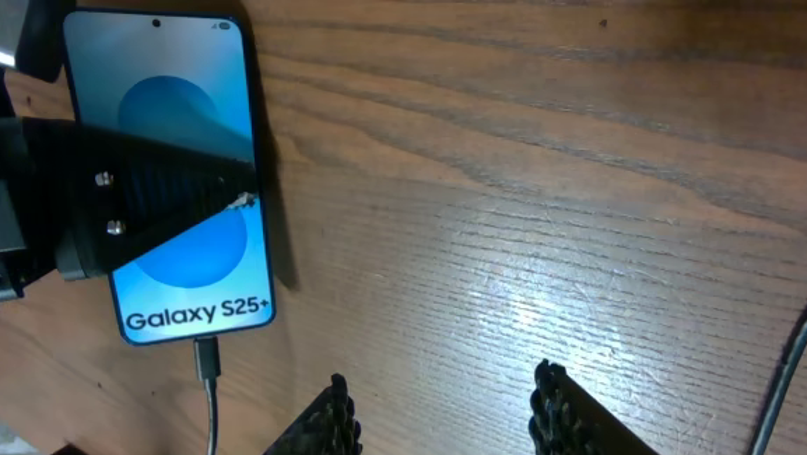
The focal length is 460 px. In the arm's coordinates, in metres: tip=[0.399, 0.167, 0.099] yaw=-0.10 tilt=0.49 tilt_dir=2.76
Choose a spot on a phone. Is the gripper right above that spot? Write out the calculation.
Phone: pixel (158, 83)
Going straight down, the gripper lands at: (551, 265)
Error right in the image ~ -0.179 m
Error up in the image ~ 0.073 m
Image right, in the arm's axes = (cos(yaw), sin(yaw)) = (cos(-0.10), sin(-0.10)) = (0.995, -0.100)
Image up, in the arm's axes = (-sin(yaw), cos(yaw)) = (0.100, 0.995)
Move = error right * image right + error up * image up = -0.179 * (0.995, -0.100) + 0.073 * (0.100, 0.995) = (-0.171, 0.091) m
Goal = tip + move = (0.399, 0.167) + (-0.171, 0.091) = (0.228, 0.258) m
Distance to move = sqrt((-0.171)**2 + 0.091**2) = 0.194 m
Lined up (within 0.02 m)? 0.194 >= 0.02, so no
